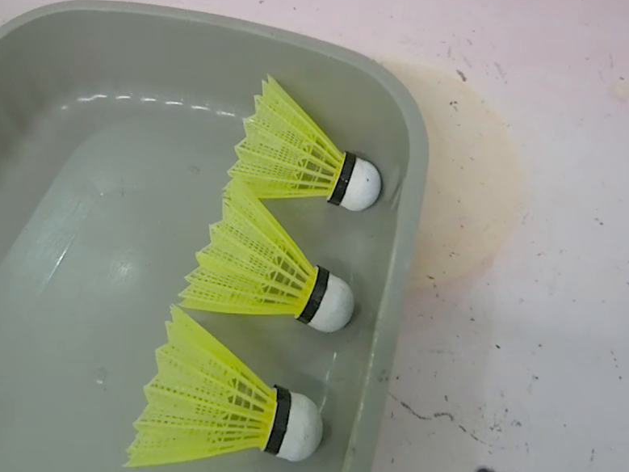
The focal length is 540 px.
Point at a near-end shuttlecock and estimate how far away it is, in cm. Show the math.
Position in the image: (290, 158)
Edges: (244, 121), (347, 209)
Size in pixels = √((347 − 244)² + (209 − 121)²) = 135 px
True size ≈ 7.0 cm
Distance from the camera = focal length × true size ÷ size in pixels = 540 × 7.0 ÷ 135 = 28.0 cm
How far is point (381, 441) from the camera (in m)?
0.244
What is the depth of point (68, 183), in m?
0.328
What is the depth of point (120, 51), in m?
0.330
